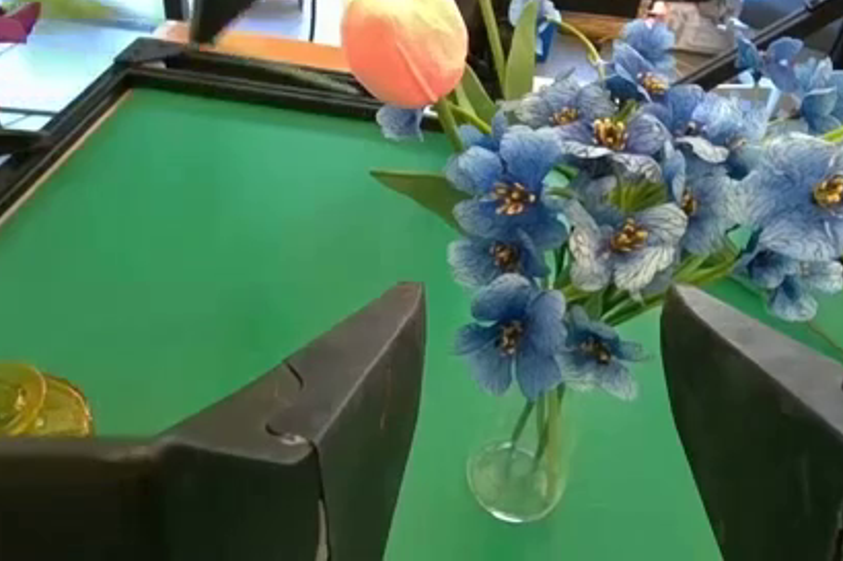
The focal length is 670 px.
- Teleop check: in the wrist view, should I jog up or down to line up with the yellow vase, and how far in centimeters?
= down 13.6
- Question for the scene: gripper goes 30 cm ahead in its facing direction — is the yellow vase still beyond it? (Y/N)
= N.
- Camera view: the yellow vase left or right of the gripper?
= left
